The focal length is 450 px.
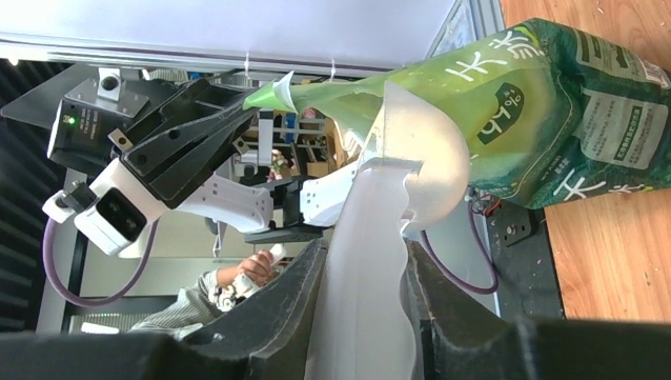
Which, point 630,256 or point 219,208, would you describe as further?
point 219,208

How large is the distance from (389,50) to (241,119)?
54.2 centimetres

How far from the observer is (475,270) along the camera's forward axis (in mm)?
631

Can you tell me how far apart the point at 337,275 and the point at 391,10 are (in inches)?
27.84

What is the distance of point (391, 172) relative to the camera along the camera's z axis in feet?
0.526

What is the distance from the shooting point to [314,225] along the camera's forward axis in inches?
26.37

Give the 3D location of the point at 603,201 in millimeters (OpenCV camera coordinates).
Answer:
(241, 10, 392)

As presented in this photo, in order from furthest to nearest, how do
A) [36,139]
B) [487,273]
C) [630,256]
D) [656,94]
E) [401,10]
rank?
[36,139] → [401,10] → [487,273] → [630,256] → [656,94]

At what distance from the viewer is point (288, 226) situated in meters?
0.671

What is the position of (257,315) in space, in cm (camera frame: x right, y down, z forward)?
(-1.4, 2.3, 8.2)

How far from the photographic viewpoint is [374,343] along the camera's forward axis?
3.92 inches

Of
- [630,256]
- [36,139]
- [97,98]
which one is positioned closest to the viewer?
[630,256]

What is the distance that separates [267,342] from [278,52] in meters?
0.829

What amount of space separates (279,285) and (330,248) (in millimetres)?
32

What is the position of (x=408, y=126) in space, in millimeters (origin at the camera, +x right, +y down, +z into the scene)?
(29, -25, 178)

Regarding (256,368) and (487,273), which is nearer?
(256,368)

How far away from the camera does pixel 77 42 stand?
2.638 feet

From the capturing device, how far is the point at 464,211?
2.188ft

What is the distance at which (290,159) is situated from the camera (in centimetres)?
453.7

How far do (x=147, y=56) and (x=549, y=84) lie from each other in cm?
74.3

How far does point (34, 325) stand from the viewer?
147.76 inches

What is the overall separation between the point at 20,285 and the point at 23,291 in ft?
0.208
